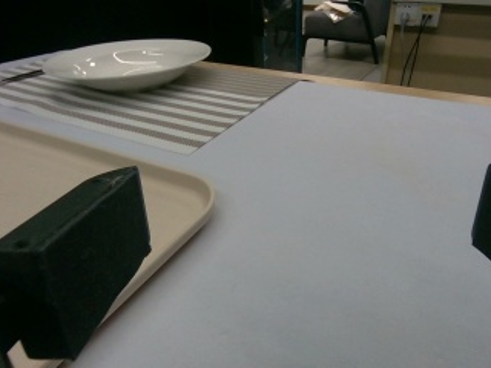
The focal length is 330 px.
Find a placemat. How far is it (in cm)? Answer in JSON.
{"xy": [172, 117], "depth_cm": 35.7}
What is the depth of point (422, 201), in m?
0.229
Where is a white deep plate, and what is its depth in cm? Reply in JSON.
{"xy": [125, 65], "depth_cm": 50.2}
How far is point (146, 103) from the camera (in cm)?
39.1
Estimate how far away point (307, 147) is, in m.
0.297
